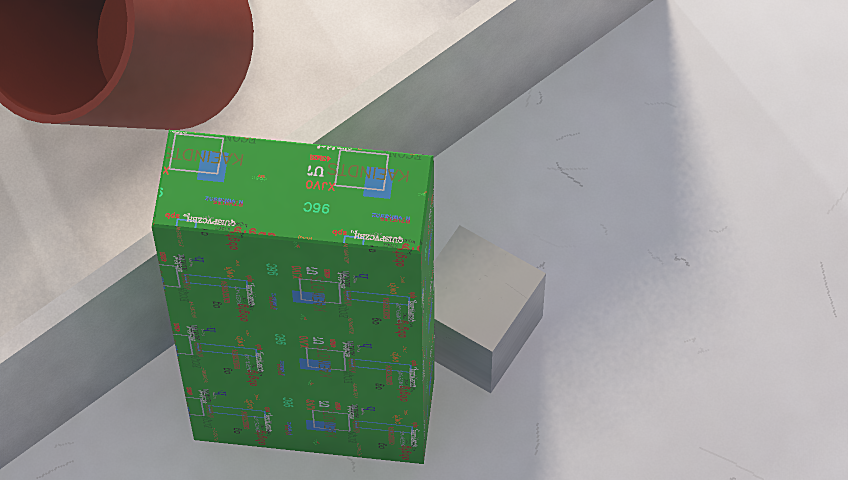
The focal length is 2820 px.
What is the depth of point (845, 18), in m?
1.111
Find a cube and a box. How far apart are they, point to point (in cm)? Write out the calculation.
Cube: pixel (483, 307), depth: about 101.4 cm
Box: pixel (300, 293), depth: about 90.9 cm
Difference in the image plane: about 6.2 cm
Depth difference = 101.4 - 90.9 = 10.5 cm
Straight-line distance = sqrt(difference in the image plane^2 + depth difference^2) = sqrt(6.2^2 + 10.5^2) = 12.2 cm
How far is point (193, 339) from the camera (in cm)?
95.0
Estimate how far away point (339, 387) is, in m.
0.972
